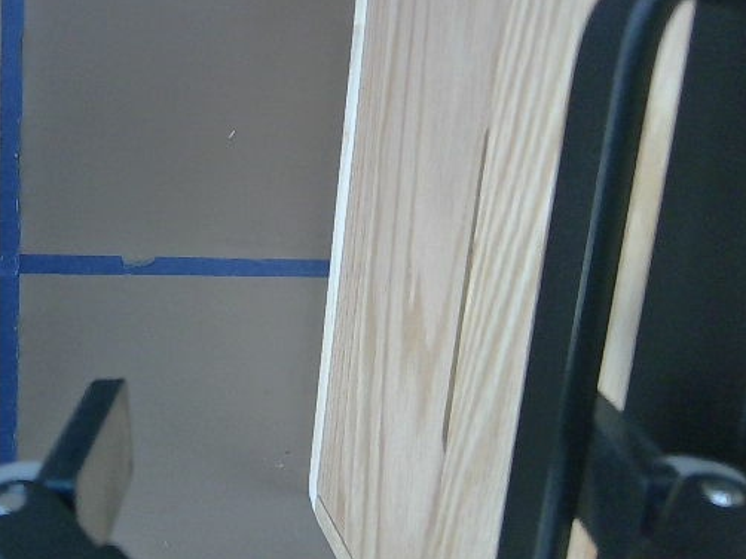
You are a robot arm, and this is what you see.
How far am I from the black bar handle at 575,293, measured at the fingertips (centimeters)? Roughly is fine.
Around 6 centimetres.

